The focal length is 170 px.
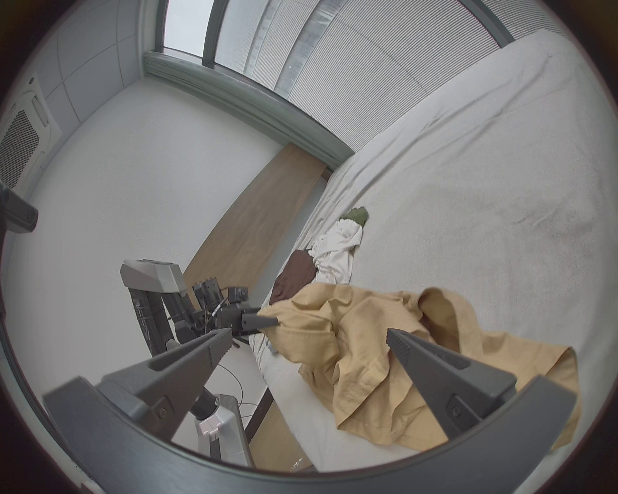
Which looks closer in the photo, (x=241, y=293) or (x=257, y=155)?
(x=241, y=293)

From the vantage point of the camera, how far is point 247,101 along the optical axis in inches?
39.67

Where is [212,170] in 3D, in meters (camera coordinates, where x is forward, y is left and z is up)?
(1.037, 0.691, 0.557)

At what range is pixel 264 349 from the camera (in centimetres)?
59.1

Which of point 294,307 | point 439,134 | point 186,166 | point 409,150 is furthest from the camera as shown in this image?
point 186,166

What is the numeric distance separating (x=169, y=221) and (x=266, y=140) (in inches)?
40.86

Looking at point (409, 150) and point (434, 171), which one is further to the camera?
point (409, 150)

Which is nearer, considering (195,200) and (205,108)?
(195,200)

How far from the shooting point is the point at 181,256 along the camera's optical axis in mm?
855

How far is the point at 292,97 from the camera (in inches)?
41.00

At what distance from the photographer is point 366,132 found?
3.446 ft

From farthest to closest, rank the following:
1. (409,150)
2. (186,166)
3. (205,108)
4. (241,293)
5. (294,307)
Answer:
(205,108) > (186,166) > (409,150) > (241,293) > (294,307)

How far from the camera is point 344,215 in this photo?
582mm

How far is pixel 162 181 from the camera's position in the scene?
855 millimetres

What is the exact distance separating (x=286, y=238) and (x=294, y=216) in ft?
0.542

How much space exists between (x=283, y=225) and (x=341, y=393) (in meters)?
1.013

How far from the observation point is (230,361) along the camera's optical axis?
860mm

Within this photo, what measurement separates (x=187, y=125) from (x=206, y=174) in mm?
554

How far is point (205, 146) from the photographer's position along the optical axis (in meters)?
1.039

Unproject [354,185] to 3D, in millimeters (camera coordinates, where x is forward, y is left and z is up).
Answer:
(749, -219, 296)

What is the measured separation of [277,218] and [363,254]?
0.794 metres

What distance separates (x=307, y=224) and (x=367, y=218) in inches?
23.84

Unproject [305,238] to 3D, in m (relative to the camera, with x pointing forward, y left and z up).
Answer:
(0.923, 0.013, 0.052)
